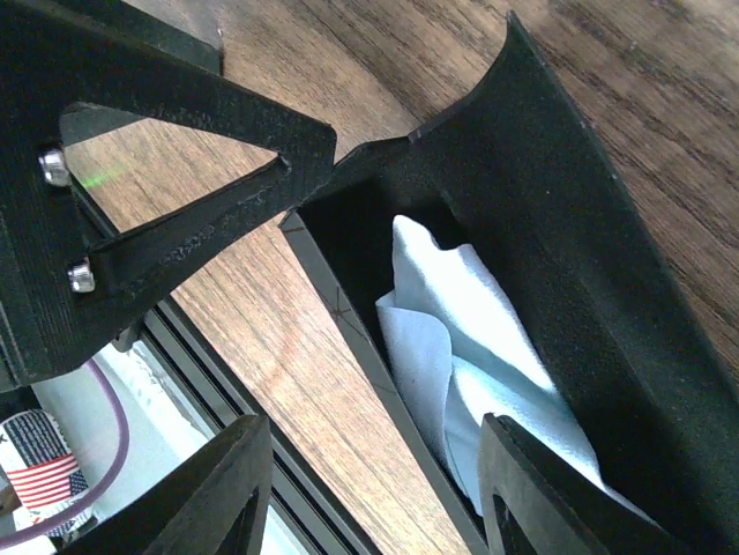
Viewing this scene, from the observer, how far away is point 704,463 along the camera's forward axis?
11.6 cm

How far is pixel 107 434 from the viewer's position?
0.428 m

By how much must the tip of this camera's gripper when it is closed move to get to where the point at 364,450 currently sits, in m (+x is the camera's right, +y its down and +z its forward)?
(-0.003, 0.047, 0.116)

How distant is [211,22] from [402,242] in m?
0.116

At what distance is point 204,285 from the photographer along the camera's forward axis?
0.788 ft

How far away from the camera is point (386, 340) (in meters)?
0.144

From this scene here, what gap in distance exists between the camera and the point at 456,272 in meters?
0.132

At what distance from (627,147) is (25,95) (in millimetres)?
120

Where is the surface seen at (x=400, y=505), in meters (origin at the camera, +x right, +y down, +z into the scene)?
(0.015, 0.107, 0.210)

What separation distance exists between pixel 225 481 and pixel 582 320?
10.1 centimetres

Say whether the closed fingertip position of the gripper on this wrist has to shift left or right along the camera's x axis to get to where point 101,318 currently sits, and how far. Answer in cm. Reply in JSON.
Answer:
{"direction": "left", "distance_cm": 5.3}

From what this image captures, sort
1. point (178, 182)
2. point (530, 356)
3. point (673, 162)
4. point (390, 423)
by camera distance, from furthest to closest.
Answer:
point (178, 182) → point (390, 423) → point (530, 356) → point (673, 162)

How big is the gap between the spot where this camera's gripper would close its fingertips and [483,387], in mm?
53

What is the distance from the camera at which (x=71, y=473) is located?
0.527m

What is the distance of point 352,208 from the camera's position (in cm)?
14.9

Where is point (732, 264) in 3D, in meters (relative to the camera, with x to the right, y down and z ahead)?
(0.085, -0.003, 0.104)

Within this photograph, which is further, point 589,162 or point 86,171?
point 86,171

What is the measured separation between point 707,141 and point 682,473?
8.8cm

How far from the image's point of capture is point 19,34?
6.1 centimetres

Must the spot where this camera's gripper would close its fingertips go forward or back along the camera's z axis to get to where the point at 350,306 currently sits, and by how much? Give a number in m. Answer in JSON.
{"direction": "forward", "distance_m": 0.042}

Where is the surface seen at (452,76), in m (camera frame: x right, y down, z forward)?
(0.024, -0.056, 0.126)

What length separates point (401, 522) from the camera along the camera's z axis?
0.214m

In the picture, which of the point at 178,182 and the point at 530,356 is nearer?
the point at 530,356

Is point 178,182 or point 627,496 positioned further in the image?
point 178,182

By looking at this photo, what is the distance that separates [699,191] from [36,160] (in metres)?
0.132

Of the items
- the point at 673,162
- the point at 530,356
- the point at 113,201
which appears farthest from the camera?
the point at 113,201
